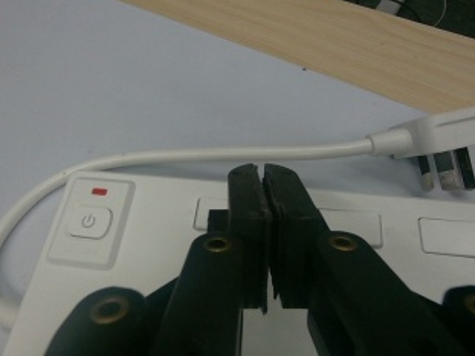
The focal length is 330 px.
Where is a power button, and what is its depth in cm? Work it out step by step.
Location: (89, 222)
Opposite edges: (87, 238), (90, 207)
Size in pixels = √((90 - 87)² + (238 - 207)²) = 31 px
Real size ≈ 1.3 cm
Depth = focal length × real size / size in pixels = 330 × 1.3 / 31 = 13.8 cm
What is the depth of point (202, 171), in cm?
17.6
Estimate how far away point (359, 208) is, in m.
0.132
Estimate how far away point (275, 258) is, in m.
0.078
